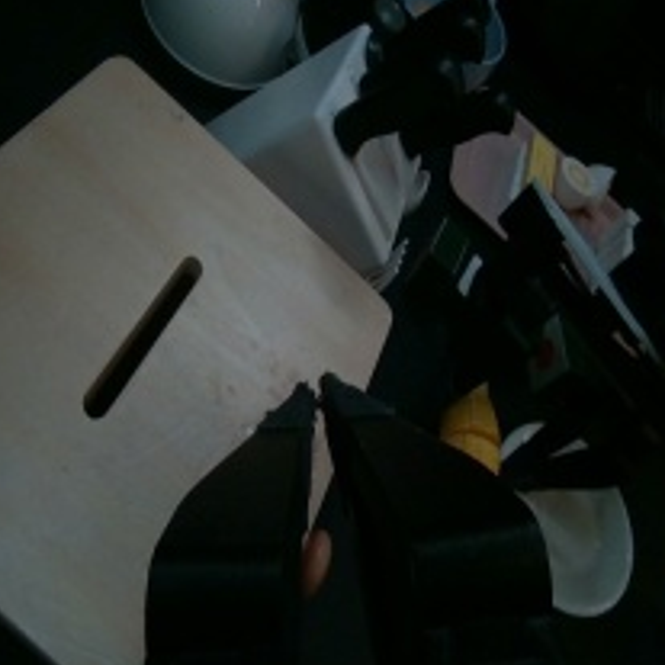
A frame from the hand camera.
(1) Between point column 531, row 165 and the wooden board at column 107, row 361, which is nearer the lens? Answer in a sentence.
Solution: Looking at the wooden board at column 107, row 361 and point column 531, row 165, what sits nearer the lens is the wooden board at column 107, row 361.
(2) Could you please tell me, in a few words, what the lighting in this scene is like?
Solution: Dim and dark
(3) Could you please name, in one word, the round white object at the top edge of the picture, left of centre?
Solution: Bowl
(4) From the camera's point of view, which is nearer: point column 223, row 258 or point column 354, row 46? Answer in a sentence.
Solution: Of point column 223, row 258 and point column 354, row 46, the shallower in depth is point column 223, row 258.
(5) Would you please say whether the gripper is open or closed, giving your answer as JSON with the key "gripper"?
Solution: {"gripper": "closed"}
